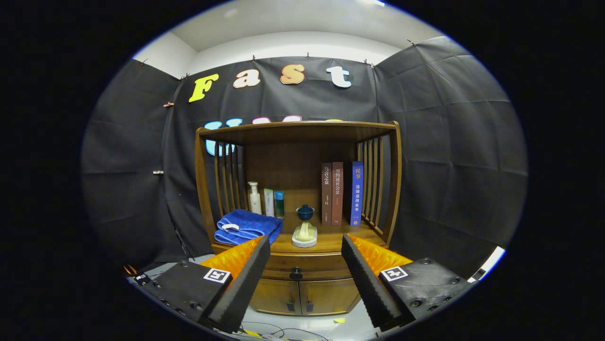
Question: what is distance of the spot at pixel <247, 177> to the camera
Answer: 70.6cm

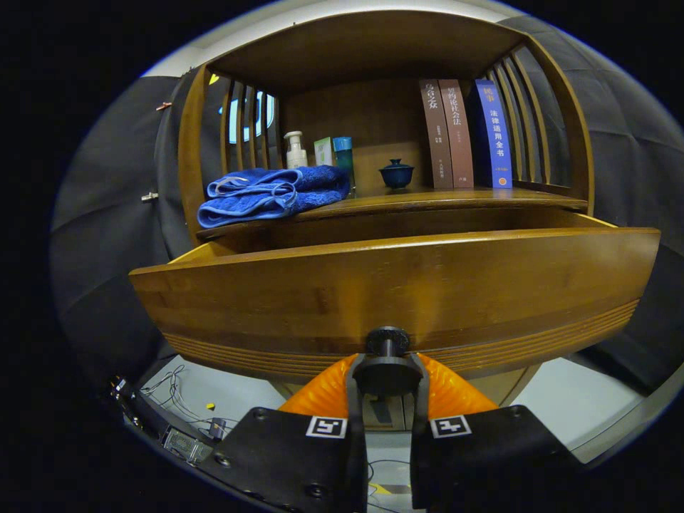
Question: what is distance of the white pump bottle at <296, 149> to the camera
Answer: 44.7cm

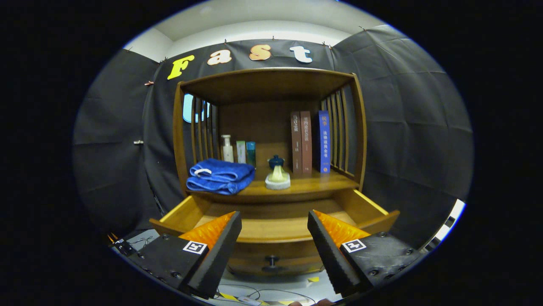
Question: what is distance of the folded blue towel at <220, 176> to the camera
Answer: 37.0cm

